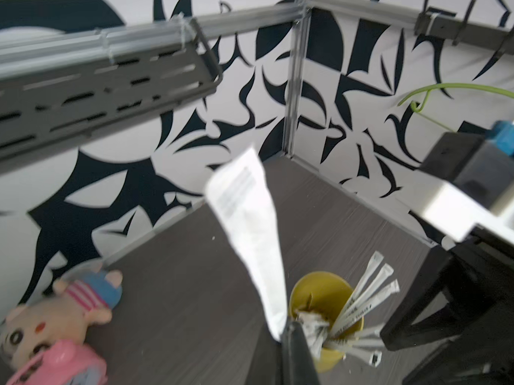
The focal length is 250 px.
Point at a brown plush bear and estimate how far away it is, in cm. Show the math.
Position in the image: (79, 306)
Edge pixels: (49, 297), (80, 343)
Size in the image = √((80 − 49)² + (343 − 297)²) = 55 px
Actual size ≈ 9.3 cm
Depth = focal length × actual size ÷ size in the image = 250 × 9.3 ÷ 55 = 42.3 cm
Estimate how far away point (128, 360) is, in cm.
45.0
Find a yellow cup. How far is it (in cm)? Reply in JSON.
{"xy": [320, 294], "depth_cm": 45.4}
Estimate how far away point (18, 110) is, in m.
0.333
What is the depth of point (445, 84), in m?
0.549
